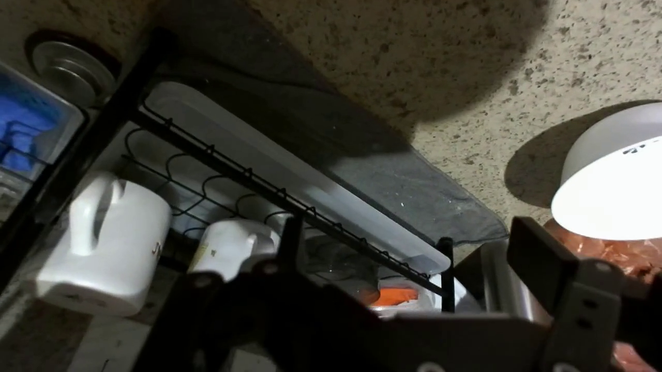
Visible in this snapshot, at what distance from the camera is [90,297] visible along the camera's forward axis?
1.059 ft

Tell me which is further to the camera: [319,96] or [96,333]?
[96,333]

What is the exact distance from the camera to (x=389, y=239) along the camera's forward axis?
42.8 centimetres

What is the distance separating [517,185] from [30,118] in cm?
43.1

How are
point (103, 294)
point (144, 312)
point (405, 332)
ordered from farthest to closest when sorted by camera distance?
1. point (144, 312)
2. point (103, 294)
3. point (405, 332)

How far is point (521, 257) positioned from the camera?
0.489 ft

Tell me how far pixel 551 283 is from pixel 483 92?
21.5 cm

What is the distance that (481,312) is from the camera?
1.718 feet

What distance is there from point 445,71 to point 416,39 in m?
0.038

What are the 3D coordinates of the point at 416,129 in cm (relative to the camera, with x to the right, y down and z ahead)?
(7.6, -5.3, 35.2)

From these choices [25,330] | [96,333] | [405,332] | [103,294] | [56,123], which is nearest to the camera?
[405,332]

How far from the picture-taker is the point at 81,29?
0.302m

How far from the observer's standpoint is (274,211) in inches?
15.17

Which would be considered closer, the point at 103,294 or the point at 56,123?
the point at 56,123

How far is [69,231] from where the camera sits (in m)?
0.314

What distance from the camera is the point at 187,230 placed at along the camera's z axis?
0.444 m

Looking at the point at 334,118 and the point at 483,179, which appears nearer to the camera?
the point at 334,118

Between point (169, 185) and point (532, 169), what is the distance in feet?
1.184

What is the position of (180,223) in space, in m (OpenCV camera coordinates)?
(-0.177, 0.043, 0.438)

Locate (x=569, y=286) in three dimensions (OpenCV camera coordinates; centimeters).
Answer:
(6.1, 2.6, 9.9)

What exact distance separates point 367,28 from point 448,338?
0.239m

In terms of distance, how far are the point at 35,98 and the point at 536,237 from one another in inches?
12.02

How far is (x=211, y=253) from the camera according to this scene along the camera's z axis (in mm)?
358
